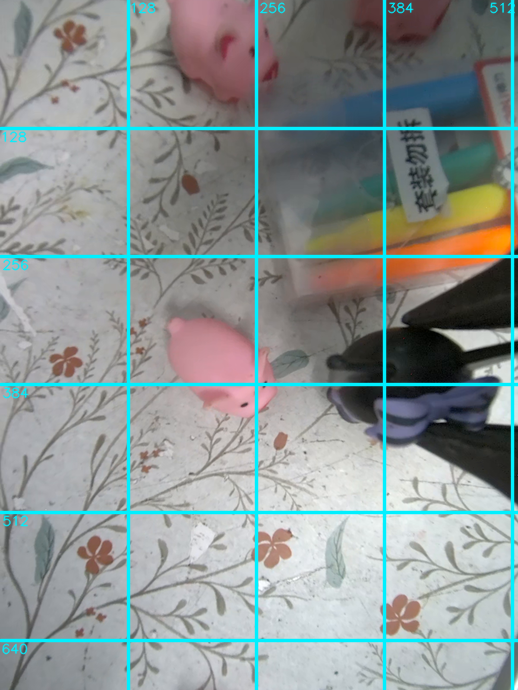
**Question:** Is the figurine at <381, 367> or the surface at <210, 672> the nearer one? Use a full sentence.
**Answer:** Looking at the figurine at <381, 367> and the surface at <210, 672>, what sits nearer the lens is the figurine at <381, 367>.

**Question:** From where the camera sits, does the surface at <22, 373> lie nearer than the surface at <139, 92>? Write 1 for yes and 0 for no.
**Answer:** 1

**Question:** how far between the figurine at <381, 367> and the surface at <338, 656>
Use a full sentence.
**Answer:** Taking depth into account, the figurine at <381, 367> and the surface at <338, 656> are 13.8 centimeters apart.

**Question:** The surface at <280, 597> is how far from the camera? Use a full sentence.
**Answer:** The distance between the lens and the surface at <280, 597> is 12.1 centimeters.

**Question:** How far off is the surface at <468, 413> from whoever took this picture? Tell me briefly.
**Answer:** The depth of the surface at <468, 413> is 7.2 centimeters.

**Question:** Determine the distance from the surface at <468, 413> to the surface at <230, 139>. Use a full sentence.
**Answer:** A straight line from the surface at <468, 413> to the surface at <230, 139> would be 15.7 centimeters long.

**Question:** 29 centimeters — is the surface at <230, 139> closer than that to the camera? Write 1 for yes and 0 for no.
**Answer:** 1

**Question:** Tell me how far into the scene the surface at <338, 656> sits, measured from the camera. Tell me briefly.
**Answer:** The depth at the surface at <338, 656> is 11.8 centimeters.

